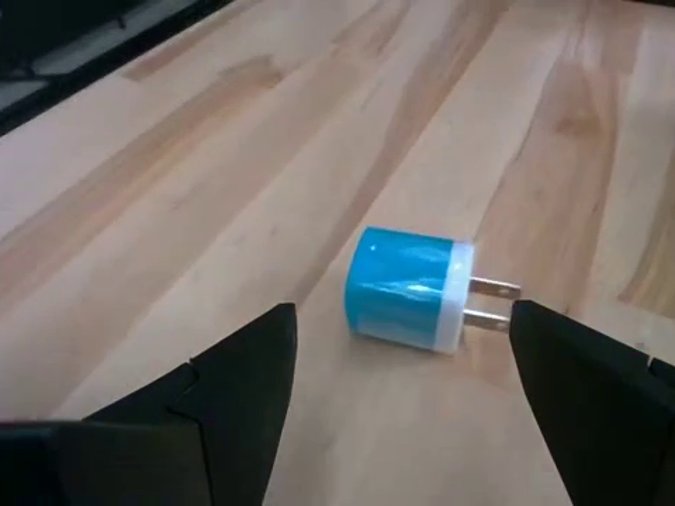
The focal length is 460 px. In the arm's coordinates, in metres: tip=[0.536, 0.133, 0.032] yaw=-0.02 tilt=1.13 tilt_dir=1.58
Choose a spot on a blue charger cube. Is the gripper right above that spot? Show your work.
Blue charger cube: pixel (408, 305)
Where the gripper would land: (415, 400)
Gap right in the picture: about -0.002 m
Gap up in the picture: about 0.016 m
Picture right, in the arm's axes = (cos(yaw), sin(yaw)) = (cos(-0.02), sin(-0.02)) = (1.000, -0.020)
Picture up, in the arm's axes = (-sin(yaw), cos(yaw)) = (0.020, 1.000)
Move = gap right * picture right + gap up * picture up = -0.002 * (1.000, -0.020) + 0.016 * (0.020, 1.000) = (-0.002, 0.016) m
Goal = tip + move = (0.536, 0.133) + (-0.002, 0.016) = (0.534, 0.149) m
Distance to move = sqrt((-0.002)^2 + 0.016^2) = 0.016 m
Lined up (within 0.02 m)? 0.016 < 0.02, so yes
